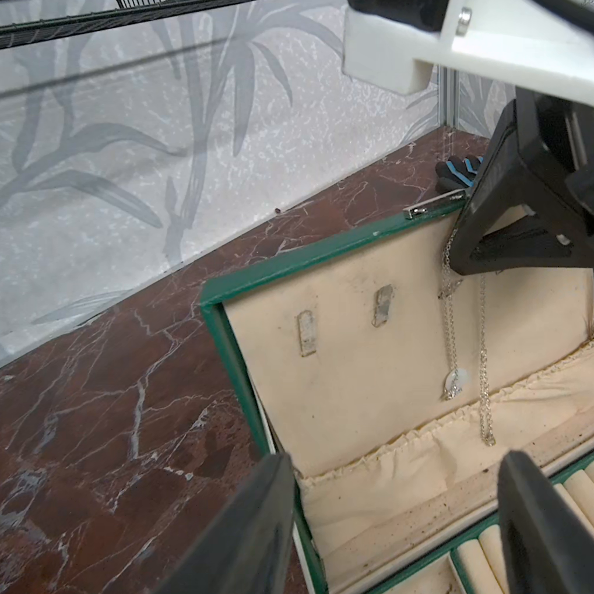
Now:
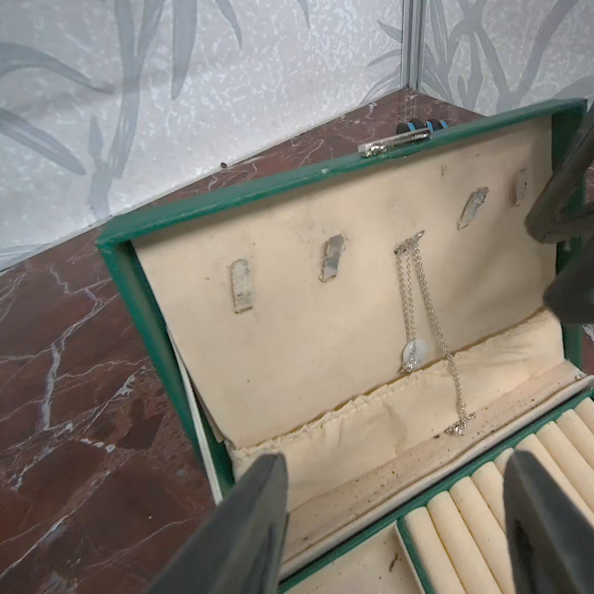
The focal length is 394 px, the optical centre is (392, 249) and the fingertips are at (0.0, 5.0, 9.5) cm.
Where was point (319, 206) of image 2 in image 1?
[370, 260]
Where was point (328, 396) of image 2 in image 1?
[382, 431]
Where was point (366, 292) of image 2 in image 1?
[413, 334]
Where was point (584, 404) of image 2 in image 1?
out of view
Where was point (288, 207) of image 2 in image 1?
[344, 263]
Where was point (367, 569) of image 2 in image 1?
out of view
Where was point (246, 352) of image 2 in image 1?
[311, 391]
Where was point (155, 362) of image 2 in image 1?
[237, 402]
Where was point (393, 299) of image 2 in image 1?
[438, 339]
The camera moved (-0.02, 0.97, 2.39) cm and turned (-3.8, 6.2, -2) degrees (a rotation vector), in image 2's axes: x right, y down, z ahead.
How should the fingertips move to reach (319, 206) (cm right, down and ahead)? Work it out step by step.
In image 1: (370, 260)
Lens distortion: small, but non-square pixels can throw off triangulation
Estimated depth ≈ 17.8 cm
Right of the camera = (x − centre x) × depth / focal length = (319 − 392) × 17.8 / 394 = -3.3 cm
Down from the camera = (y − centre y) × depth / focal length = (206 − 249) × 17.8 / 394 = -1.9 cm
From the fingertips = (right, down, depth) − fingertips = (-3.3, -1.9, 17.8) − (0.0, 5.0, 9.5) = (-3.3, -6.9, 8.3) cm
Would the fingertips close on that exact spot? no
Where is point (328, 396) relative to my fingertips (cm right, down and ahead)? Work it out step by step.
In image 1: (382, 431)
Lens distortion: small
Without the rotation = (382, 431) rotated by (3.8, -6.2, 2) degrees = (334, 401)
Shift in x = 334 − 328 = 6 px, too small to triangulate
Estimated depth ≈ 20.8 cm
Right of the camera ≈ -3.4 cm
Down from the camera ≈ 7.3 cm
From the fingertips = (right, down, depth) − fingertips = (-3.4, 7.3, 20.8) − (0.0, 5.0, 9.5) = (-3.4, 2.3, 11.3) cm
Would the fingertips close on that exact spot? no
